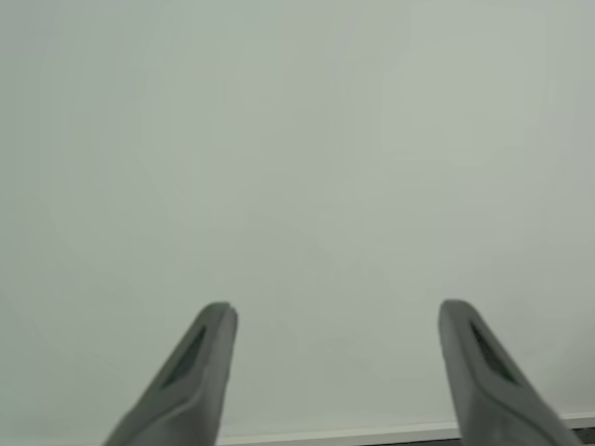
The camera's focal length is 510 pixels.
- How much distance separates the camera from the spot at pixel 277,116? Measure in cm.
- 58.5cm.
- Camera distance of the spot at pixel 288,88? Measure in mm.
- 577mm.
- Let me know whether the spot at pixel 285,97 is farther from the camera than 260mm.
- Yep.
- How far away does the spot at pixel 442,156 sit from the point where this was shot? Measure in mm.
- 624mm.
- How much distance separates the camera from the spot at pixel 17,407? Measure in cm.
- 66.7cm.
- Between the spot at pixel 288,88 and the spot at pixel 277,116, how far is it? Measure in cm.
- 3.2cm.
